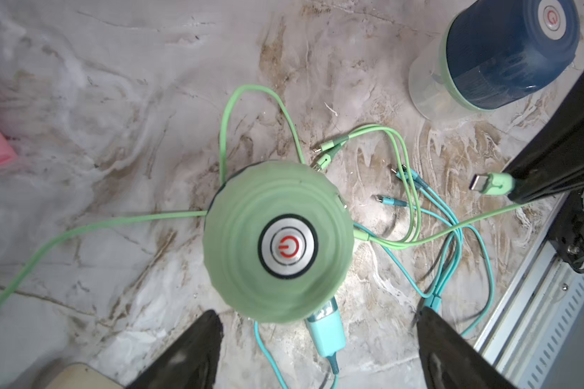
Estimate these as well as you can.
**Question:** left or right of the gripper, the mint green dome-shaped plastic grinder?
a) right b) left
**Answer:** b

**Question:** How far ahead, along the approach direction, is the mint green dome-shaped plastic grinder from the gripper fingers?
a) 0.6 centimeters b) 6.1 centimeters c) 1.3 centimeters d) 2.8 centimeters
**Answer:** d

